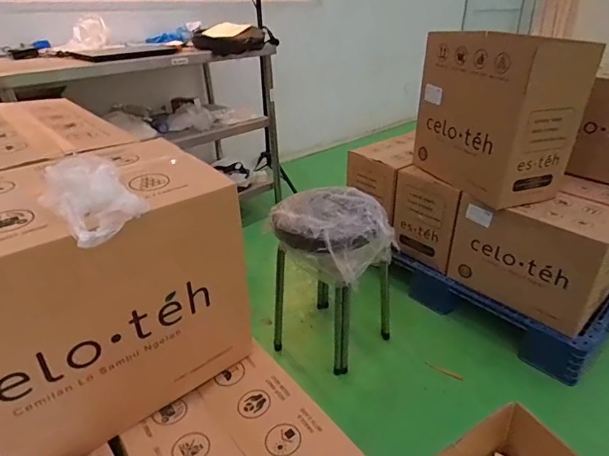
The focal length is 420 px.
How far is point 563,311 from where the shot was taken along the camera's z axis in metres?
1.271

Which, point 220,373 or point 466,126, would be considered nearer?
point 220,373

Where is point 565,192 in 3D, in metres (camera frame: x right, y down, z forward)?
(0.892, -0.122, 1.387)

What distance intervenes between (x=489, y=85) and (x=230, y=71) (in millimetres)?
1422

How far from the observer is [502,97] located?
1.143 meters

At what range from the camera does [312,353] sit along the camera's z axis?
1.418 metres

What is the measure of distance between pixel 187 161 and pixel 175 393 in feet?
1.244

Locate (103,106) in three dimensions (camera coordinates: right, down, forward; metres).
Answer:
(-1.003, -0.607, 2.143)

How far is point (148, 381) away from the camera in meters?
0.640

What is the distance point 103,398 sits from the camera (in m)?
0.596

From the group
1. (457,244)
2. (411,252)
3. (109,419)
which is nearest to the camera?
(109,419)

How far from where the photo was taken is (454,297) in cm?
152.2

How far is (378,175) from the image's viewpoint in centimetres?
161.8

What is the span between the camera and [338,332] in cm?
126.7

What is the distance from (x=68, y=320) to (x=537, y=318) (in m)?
1.343

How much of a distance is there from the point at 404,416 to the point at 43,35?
2.062 metres

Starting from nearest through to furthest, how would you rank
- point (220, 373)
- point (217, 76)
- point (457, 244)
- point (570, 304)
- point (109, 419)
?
1. point (109, 419)
2. point (220, 373)
3. point (570, 304)
4. point (457, 244)
5. point (217, 76)

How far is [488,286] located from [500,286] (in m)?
0.042

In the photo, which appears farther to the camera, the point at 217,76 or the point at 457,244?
the point at 217,76

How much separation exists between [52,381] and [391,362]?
1099 millimetres

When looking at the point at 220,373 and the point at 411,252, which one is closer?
the point at 220,373

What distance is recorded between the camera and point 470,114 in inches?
50.00

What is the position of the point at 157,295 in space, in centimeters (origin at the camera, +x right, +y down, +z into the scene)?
(-20.5, 9.5, 59.6)
